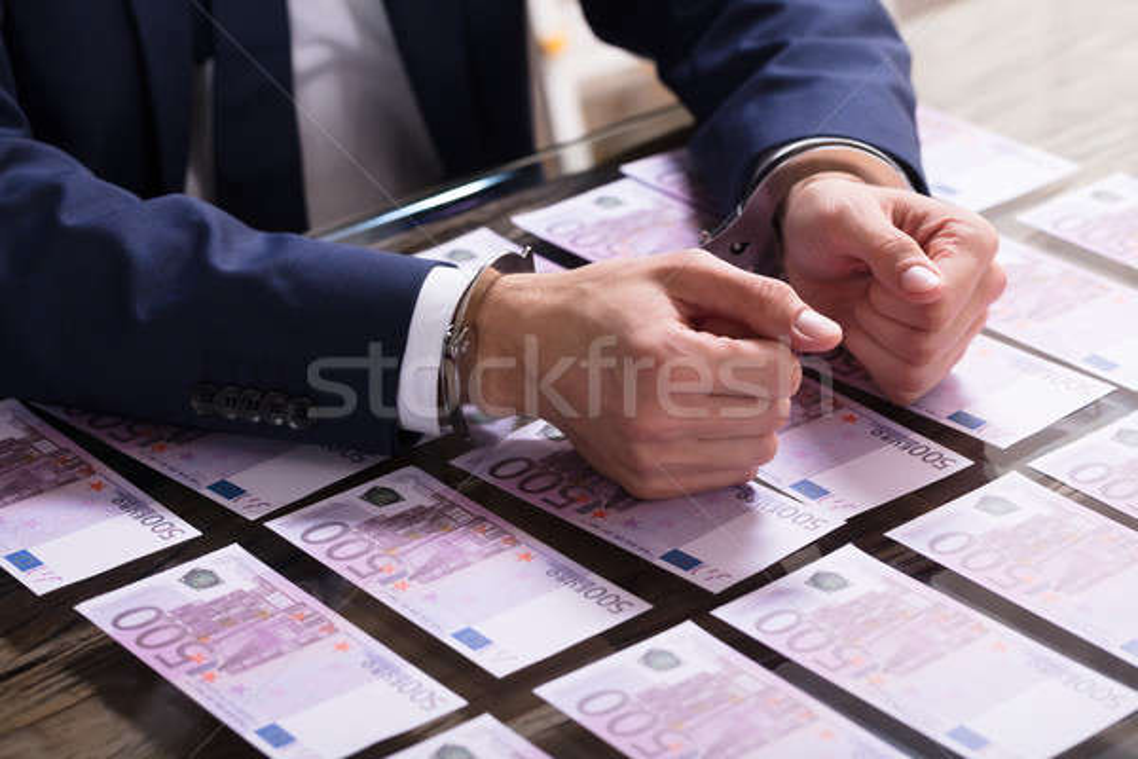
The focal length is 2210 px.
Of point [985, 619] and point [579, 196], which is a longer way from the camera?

Point [579, 196]

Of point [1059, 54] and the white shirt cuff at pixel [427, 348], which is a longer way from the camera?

Point [1059, 54]

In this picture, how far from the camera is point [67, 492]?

Approximately 90.2 cm

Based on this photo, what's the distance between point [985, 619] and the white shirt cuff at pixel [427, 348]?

Approximately 26.1 cm

